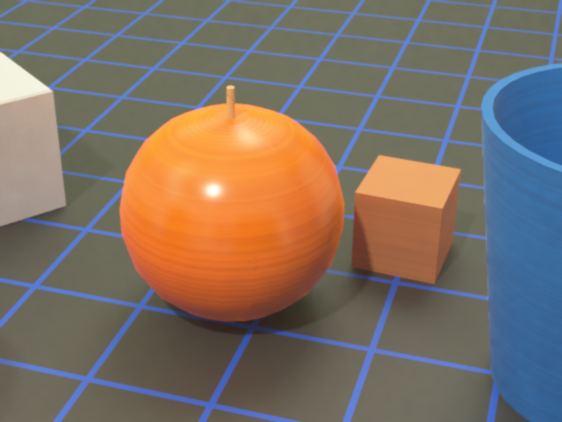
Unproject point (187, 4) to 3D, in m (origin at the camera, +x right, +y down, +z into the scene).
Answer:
(-0.058, -0.128, 0.613)

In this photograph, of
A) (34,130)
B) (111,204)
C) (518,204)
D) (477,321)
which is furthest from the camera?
(111,204)

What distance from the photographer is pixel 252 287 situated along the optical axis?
29.7 cm

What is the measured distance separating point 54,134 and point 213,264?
0.382 feet

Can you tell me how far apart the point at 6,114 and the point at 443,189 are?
0.526ft

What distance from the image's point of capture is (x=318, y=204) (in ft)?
0.985

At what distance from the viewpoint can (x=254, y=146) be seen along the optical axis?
11.66 inches

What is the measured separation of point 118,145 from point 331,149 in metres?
0.096

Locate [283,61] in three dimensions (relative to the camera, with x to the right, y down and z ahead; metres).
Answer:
(0.001, -0.081, 0.532)

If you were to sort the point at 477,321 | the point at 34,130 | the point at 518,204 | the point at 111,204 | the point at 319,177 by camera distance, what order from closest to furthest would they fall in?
the point at 518,204 → the point at 319,177 → the point at 477,321 → the point at 34,130 → the point at 111,204

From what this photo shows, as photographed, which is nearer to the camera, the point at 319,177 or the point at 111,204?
the point at 319,177

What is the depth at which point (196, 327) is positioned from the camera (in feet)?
1.067

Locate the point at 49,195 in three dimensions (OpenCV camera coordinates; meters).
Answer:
(-0.091, -0.006, 0.386)

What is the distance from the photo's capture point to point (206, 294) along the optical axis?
299mm

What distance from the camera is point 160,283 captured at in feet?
1.002

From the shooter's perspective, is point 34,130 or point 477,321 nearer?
point 477,321

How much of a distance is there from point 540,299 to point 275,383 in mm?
86

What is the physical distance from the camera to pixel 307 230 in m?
0.298

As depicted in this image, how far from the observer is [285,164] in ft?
0.972

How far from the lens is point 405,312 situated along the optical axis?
13.14 inches

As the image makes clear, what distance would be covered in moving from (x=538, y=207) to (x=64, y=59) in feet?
1.143
